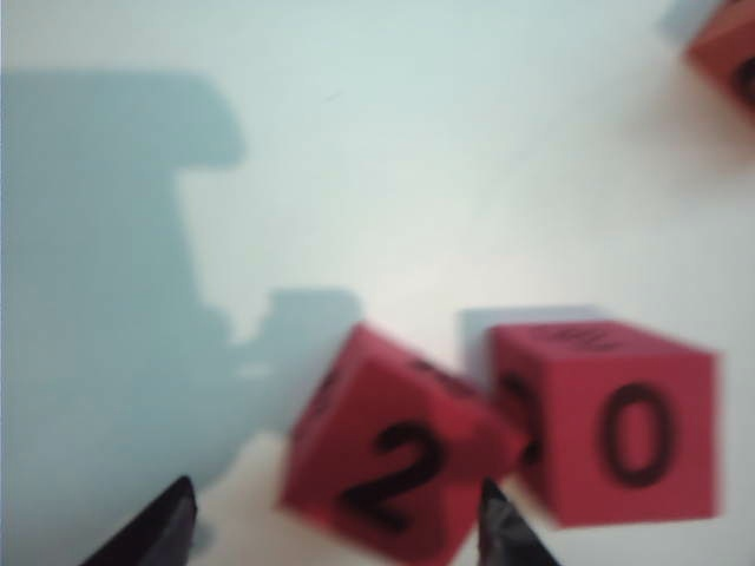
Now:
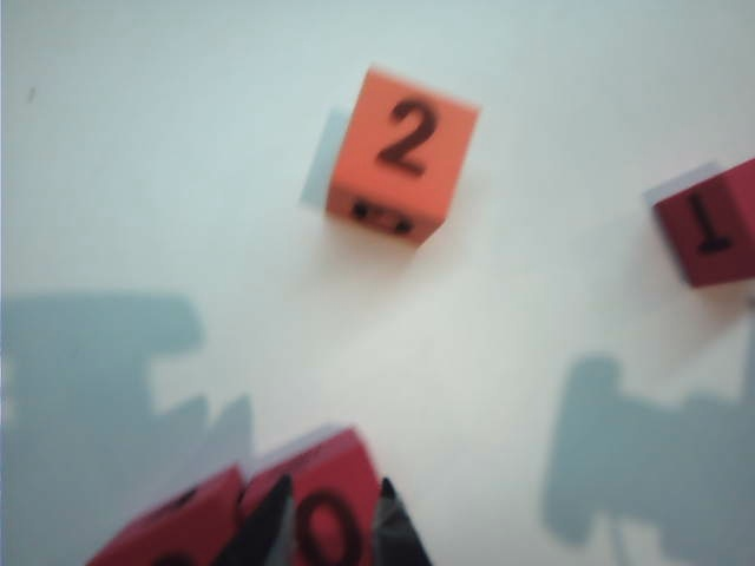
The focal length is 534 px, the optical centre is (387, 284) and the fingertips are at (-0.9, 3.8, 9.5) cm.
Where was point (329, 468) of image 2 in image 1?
[655, 364]
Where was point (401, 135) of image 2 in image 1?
out of view
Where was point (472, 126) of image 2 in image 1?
out of view
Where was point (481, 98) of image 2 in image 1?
out of view
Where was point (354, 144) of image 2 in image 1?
out of view
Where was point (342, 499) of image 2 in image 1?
[668, 402]
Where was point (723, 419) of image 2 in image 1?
out of view
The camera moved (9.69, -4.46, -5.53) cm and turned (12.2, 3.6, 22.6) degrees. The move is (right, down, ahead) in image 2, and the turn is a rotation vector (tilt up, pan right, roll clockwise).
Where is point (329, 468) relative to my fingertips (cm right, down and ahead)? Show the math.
Match in image 1: (655, 364)
Lens distortion: small
Without the rotation = (655, 364) rotated by (-12.2, -3.6, -22.6) degrees = (655, 372)
Disparity in x = 655 − 329 = 326 px
Pixels from centre = 655 − 387 = 268 px
Depth = (focal length × move right − pixels from centre × move ahead) / disparity = (534 × 9.69 − 268 × (-5.53)) / 326 = (5174.46 − (-1482.04)) / 326 = 6656.5 / 326 = 20.4 cm
Right of the camera = (x − centre x) × depth / focal length = (329 − 387) × 20.4 / 534 = -2.2 cm
Down from the camera = (y − centre y) × depth / focal length = (468 − 284) × 20.4 / 534 = 7.0 cm
Offset = (right, down, depth) − fingertips = (-2.2, 7.0, 20.4) − (-0.9, 3.8, 9.5) = (-1.3, 3.2, 10.9) cm
Between the fingers? no
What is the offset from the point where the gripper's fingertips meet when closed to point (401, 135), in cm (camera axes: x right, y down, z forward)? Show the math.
Match in image 1: out of view, so can't triangulate
Depth ≈ 22.3 cm
Right of the camera = (x − centre x) × depth / focal length = (401 − 387) × 22.3 / 534 = 0.6 cm
Down from the camera = (y − centre y) × depth / focal length = (135 − 284) × 22.3 / 534 = -6.2 cm
Offset = (right, down, depth) − fingertips = (0.6, -6.2, 22.3) − (-0.9, 3.8, 9.5) = (1.5, -10.0, 12.8) cm
Between the fingers? no
